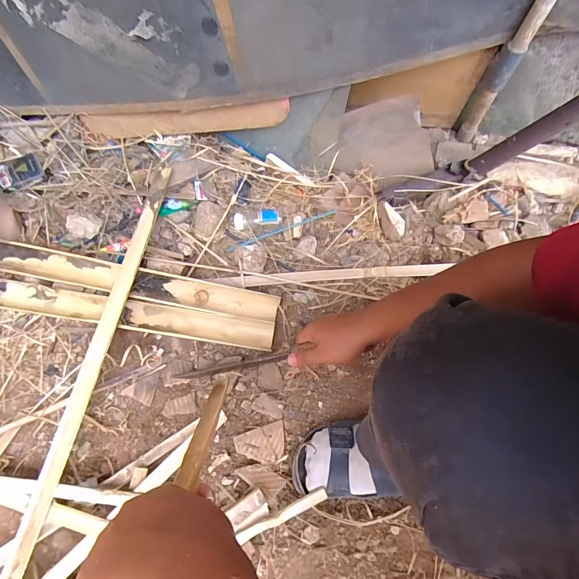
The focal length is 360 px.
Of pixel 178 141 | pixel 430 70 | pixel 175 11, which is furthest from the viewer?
pixel 178 141

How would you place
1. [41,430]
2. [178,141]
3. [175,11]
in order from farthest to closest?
[178,141], [41,430], [175,11]

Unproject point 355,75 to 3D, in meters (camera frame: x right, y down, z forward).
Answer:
(0.116, -0.378, 0.627)

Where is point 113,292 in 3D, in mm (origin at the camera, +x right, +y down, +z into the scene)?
(-323, 6, 653)

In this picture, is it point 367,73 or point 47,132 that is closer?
point 367,73

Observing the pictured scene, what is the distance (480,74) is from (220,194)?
0.577m

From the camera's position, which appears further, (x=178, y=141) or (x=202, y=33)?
(x=178, y=141)

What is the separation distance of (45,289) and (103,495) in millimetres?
381

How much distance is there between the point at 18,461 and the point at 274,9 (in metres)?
0.840

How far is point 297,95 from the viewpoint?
2.143 ft

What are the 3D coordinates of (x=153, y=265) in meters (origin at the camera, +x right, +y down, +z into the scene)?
(-0.267, -0.046, 0.702)

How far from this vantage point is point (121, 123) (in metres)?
0.758

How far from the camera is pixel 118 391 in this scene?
0.637m

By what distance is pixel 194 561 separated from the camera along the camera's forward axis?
0.573 feet

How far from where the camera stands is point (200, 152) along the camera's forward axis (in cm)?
74.7

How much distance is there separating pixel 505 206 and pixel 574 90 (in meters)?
0.260

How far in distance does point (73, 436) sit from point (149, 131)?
611 millimetres

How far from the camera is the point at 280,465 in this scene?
0.584 meters

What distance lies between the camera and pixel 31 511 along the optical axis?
52.2 centimetres

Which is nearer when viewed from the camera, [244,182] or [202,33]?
[202,33]

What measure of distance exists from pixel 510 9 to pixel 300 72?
0.357m

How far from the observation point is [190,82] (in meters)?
0.646

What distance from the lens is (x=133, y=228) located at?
74.6 cm
